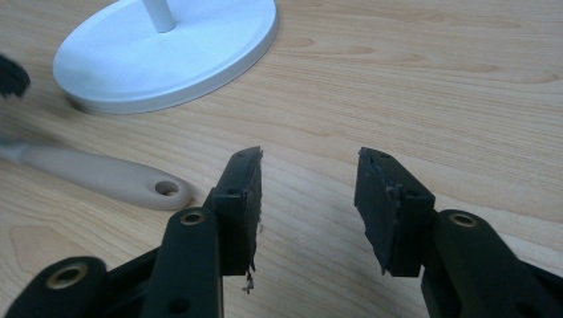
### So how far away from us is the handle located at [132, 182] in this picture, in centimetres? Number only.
15.7

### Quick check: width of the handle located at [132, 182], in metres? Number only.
0.020

